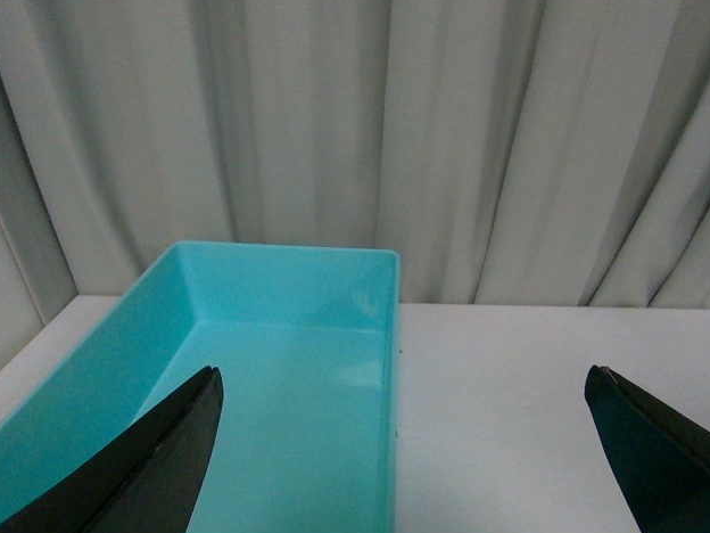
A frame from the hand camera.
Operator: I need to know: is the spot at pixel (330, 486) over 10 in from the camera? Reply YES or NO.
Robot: YES.
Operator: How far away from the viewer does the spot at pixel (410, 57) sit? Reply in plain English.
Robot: 16.0 in from the camera.
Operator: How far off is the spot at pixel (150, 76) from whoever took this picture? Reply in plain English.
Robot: Roughly 16.6 in.
